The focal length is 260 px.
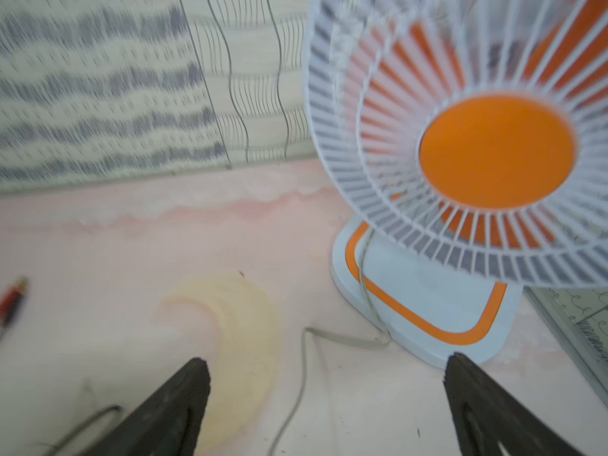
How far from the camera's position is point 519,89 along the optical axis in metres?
0.098

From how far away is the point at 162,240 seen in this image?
0.347 m

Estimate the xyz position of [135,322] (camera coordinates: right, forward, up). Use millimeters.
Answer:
(-172, 281, -91)

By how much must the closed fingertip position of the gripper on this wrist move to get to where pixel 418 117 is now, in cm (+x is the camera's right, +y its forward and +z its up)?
(5.2, 3.2, 10.3)

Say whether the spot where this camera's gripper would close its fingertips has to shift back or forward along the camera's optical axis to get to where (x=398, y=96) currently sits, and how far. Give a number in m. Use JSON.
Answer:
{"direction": "forward", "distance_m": 0.030}

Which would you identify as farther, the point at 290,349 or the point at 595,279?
the point at 290,349

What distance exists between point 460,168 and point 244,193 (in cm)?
31.8

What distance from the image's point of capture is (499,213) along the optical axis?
0.134 meters

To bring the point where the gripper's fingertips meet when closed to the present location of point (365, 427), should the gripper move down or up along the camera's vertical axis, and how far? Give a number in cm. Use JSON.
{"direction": "down", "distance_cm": 10.6}

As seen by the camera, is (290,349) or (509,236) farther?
(290,349)

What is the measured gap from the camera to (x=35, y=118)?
37.6cm

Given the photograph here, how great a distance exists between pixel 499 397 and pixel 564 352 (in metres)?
0.274

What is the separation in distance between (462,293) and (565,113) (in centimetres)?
20.2

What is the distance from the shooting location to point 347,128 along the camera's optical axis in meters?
0.155

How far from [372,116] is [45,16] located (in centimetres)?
39.7

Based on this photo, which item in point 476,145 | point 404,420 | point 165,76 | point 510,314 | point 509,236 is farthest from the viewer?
point 165,76

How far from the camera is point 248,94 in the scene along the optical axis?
0.387 metres

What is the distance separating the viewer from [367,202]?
0.187m

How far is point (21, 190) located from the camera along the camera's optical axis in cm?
44.2

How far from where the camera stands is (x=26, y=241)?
357 millimetres

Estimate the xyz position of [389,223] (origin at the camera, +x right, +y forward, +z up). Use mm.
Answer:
(67, 195, 4)

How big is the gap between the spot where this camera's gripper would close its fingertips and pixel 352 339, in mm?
173

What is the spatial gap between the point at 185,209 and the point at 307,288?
0.702ft

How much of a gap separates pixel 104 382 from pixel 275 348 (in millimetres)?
154

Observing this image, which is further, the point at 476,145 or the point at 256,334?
the point at 256,334

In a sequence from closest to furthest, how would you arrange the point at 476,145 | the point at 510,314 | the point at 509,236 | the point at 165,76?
1. the point at 476,145
2. the point at 509,236
3. the point at 510,314
4. the point at 165,76

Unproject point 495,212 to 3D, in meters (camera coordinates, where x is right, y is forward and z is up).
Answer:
(0.107, 0.134, 0.008)
